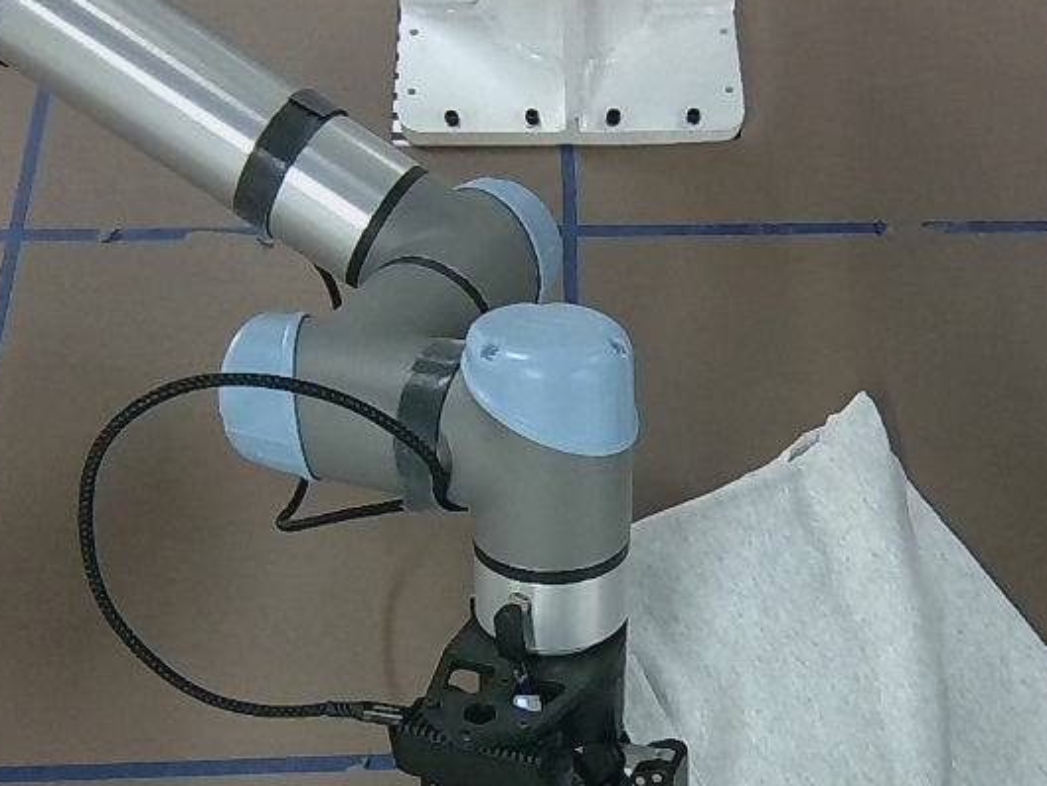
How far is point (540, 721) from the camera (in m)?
0.62
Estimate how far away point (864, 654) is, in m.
0.86
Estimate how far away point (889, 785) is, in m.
0.83
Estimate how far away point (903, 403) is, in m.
0.95
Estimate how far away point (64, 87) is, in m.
0.70
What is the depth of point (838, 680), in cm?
85.5
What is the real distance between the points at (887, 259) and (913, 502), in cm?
21.4
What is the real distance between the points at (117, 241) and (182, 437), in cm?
16.8
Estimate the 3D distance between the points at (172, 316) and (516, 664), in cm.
47.7
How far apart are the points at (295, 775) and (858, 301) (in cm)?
50.7
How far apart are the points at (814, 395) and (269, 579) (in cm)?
38.7
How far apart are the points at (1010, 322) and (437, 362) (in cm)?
51.7
